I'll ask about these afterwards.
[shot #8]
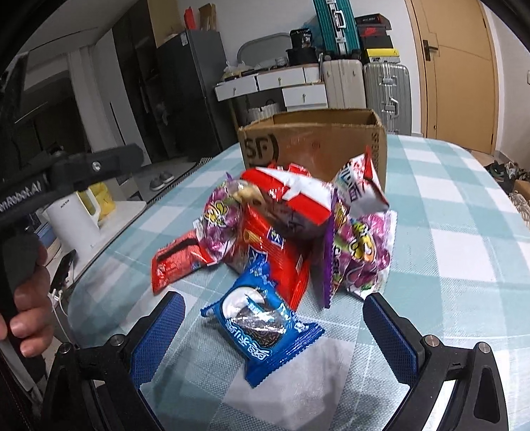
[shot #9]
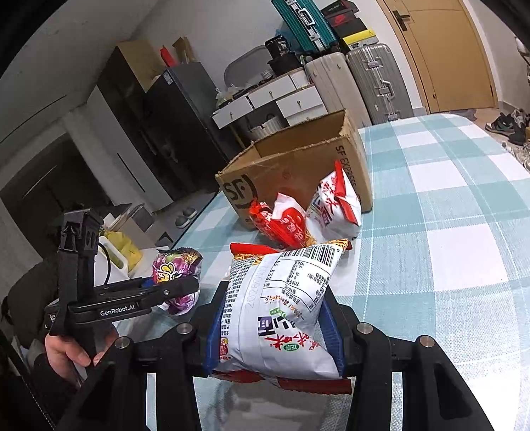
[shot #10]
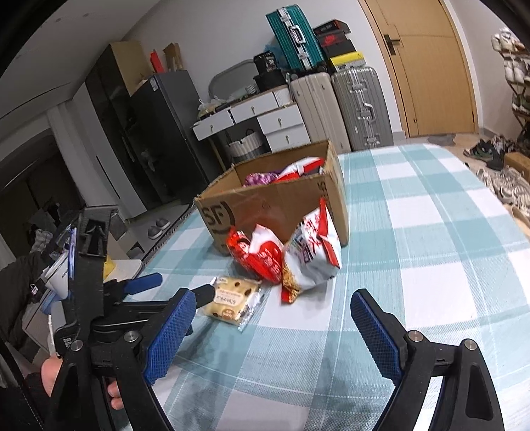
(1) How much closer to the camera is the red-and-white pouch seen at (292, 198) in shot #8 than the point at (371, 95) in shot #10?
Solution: 110.6 cm
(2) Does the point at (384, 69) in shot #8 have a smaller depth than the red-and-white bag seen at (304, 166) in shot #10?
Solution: nope
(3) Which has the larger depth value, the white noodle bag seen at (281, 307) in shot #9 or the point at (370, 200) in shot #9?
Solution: the point at (370, 200) in shot #9
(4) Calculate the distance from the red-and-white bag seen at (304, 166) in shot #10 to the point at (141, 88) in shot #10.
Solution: about 231.8 cm
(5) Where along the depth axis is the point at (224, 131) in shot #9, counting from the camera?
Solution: about 211.1 cm
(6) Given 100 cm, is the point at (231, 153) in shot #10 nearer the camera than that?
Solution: nope
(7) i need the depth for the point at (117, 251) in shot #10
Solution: about 117.1 cm
